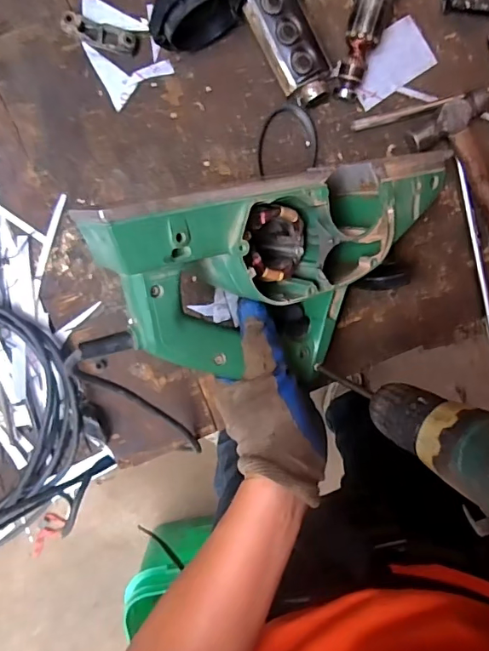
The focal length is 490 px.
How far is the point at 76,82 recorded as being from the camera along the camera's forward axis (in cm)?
43.3

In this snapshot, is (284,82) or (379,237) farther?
(284,82)

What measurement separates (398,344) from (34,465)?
360mm

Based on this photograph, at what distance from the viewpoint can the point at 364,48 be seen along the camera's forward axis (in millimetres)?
433

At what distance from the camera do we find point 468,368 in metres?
1.385

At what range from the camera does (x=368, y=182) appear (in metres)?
0.371

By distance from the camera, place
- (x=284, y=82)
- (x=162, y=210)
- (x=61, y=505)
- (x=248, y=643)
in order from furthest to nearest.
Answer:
1. (x=61, y=505)
2. (x=284, y=82)
3. (x=248, y=643)
4. (x=162, y=210)

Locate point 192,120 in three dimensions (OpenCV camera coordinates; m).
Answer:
(-0.047, -0.183, 0.446)

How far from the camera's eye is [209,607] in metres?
0.310

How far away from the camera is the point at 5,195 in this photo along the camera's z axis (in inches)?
16.76

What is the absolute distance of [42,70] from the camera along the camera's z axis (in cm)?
43.0

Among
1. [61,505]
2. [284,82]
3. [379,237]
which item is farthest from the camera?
[61,505]

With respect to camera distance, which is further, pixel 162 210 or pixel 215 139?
pixel 215 139

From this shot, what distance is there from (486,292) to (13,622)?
145.6 centimetres

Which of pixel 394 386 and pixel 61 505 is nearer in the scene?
pixel 394 386

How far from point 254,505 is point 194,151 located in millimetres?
308

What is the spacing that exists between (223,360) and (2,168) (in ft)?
0.849

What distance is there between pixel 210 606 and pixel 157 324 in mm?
187

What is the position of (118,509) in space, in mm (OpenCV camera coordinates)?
(-329, 483, 1262)

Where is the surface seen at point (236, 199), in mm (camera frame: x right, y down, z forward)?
(-5, -78, 307)

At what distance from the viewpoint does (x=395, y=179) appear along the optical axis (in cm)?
37.1

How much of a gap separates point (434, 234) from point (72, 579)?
129.1 cm

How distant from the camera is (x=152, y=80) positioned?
44.3 cm
